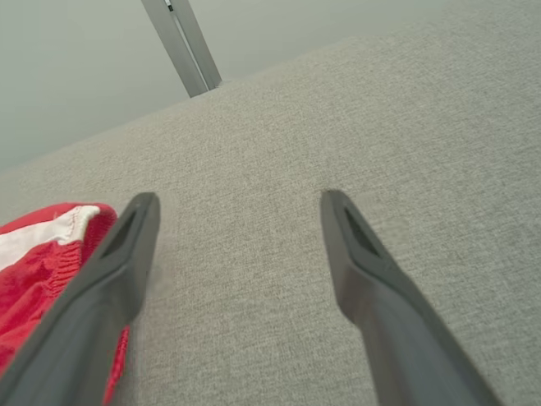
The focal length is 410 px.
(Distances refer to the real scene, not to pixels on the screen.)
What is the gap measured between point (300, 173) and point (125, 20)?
1.883 ft

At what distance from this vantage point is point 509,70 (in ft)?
0.94

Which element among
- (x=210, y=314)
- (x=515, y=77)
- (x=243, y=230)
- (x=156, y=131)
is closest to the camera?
(x=210, y=314)

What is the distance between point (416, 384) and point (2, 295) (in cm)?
23.4

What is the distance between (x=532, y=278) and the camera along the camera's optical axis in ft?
0.60

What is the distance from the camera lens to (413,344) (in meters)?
0.07

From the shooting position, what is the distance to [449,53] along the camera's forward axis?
0.33 metres

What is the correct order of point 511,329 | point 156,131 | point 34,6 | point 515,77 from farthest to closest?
point 34,6 > point 156,131 > point 515,77 > point 511,329

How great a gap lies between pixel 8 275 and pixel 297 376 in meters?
0.17

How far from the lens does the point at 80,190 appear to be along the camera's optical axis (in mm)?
347

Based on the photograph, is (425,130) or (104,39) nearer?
(425,130)

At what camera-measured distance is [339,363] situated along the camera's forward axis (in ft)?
0.59

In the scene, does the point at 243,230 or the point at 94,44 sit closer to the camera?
the point at 243,230

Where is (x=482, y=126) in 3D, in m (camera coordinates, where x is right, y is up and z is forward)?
(0.126, 0.047, 0.254)

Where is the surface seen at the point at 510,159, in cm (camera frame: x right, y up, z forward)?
(12.8, 2.4, 23.0)

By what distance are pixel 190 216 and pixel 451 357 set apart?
0.22 metres

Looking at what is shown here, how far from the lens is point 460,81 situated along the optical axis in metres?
0.29

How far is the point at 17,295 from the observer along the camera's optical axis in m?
0.22

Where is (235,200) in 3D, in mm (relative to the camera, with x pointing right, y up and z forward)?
(-24, 2, 269)

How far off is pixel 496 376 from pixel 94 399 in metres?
0.15

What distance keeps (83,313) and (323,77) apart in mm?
335

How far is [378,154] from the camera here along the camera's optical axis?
0.857 ft
